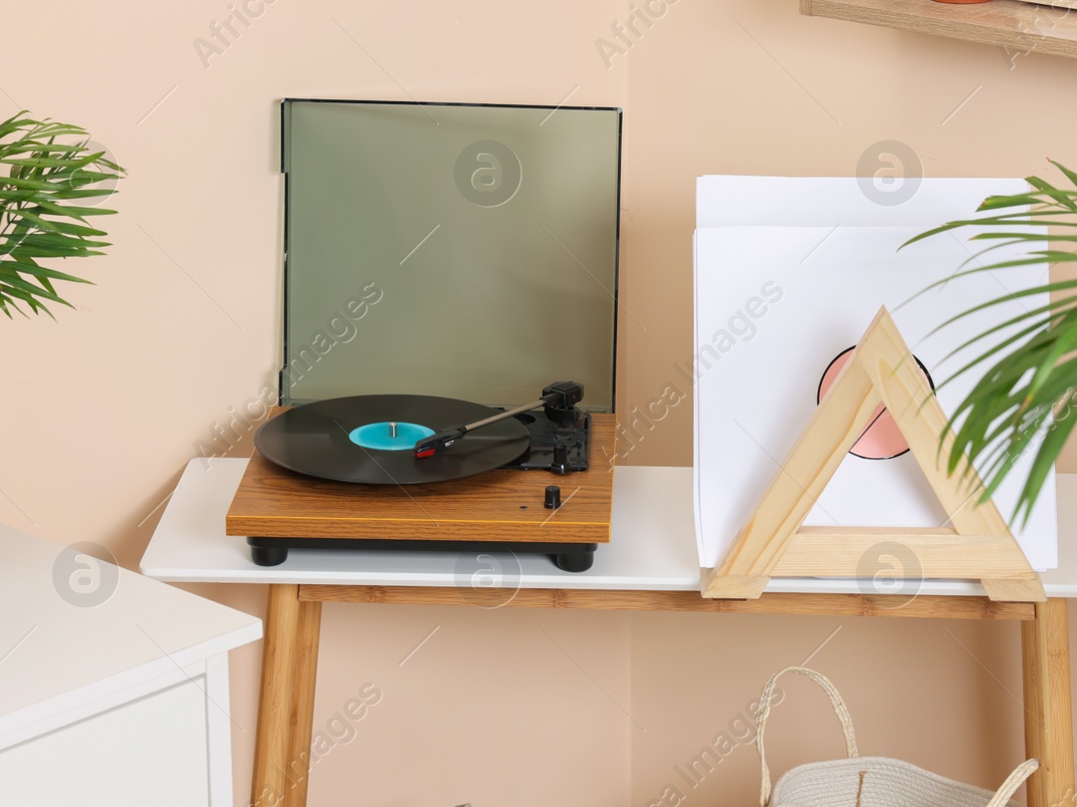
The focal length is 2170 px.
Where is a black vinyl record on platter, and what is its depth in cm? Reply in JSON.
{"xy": [386, 439], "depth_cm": 234.8}
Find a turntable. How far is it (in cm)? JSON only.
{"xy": [442, 334], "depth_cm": 258.8}
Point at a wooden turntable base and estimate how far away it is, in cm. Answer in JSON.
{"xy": [436, 503], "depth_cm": 224.3}
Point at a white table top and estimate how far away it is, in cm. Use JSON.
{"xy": [640, 546], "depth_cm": 229.2}
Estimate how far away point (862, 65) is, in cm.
257.1
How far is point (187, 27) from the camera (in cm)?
233.6
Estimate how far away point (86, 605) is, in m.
1.972
